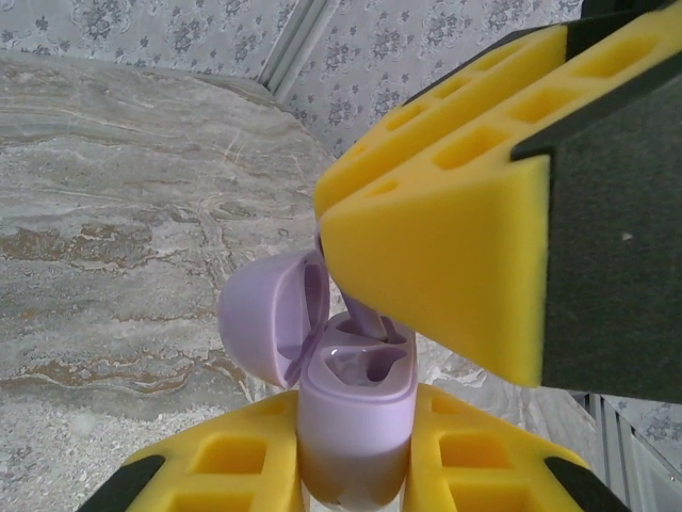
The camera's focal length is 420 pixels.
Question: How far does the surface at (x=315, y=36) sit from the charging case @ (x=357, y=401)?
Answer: 730 mm

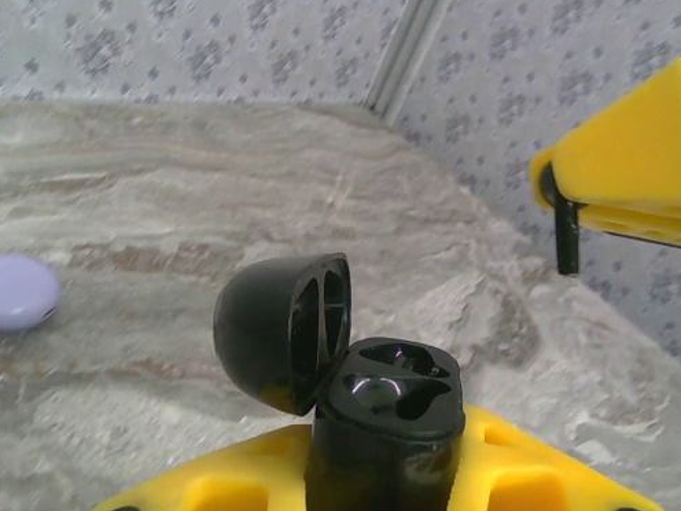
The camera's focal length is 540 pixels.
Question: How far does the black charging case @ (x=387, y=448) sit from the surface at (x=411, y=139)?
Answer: 799 mm

